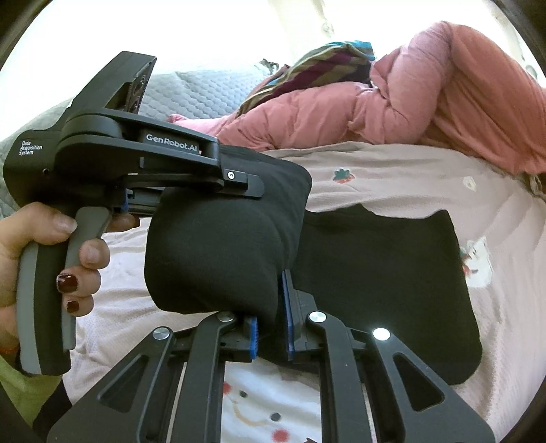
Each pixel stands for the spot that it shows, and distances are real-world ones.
the spot at (416, 335)–the spot at (315, 144) distance	495 millimetres
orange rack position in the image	no orange rack in view
the spot at (336, 138) camera depth	499 millimetres
estimated 3D distance, the spot at (223, 338) to the black garment near (375, 273)	189 millimetres
camera range to the striped cushion	484 millimetres
